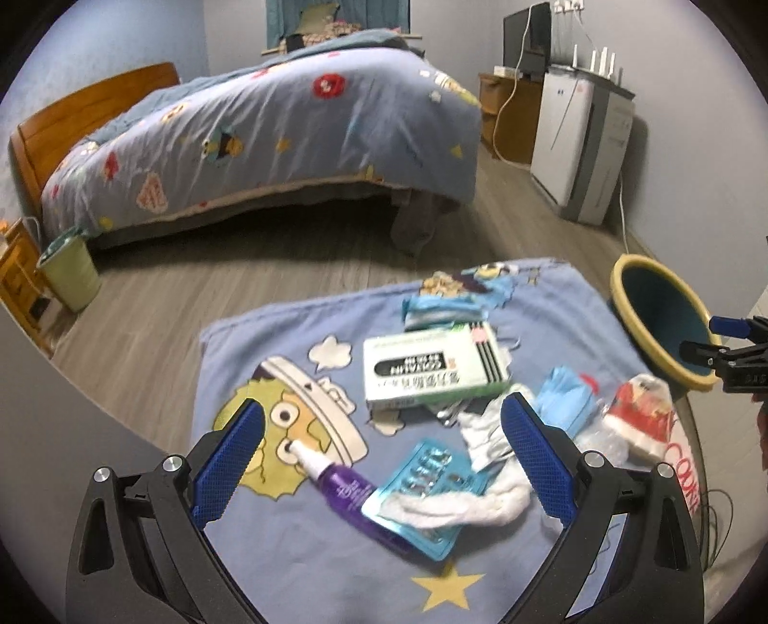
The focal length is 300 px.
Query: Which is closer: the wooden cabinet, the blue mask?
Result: The blue mask
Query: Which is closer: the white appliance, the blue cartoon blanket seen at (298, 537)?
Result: The blue cartoon blanket
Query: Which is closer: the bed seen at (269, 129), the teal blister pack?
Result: The teal blister pack
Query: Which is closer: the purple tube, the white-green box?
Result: The purple tube
